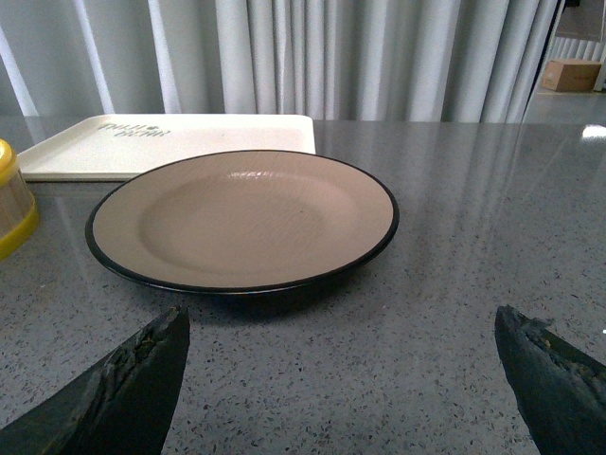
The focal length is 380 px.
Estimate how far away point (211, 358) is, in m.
0.218
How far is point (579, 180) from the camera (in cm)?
45.5
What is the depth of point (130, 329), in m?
0.237
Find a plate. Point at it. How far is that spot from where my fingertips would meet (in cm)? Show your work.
Where the fingertips would meet: at (332, 316), depth ≈ 10.0 cm
Plate: at (251, 222), depth ≈ 31.7 cm
Forward = object depth − fingertip depth = 31.7 − 10.0 = 21.7 cm
Right of the fingertips ≈ -5.1 cm
Down from the fingertips ≈ -3.1 cm
Total distance = √(forward² + right² + down²) = √(21.7² + (-5.1)² + (-3.1)²) = 22.5 cm
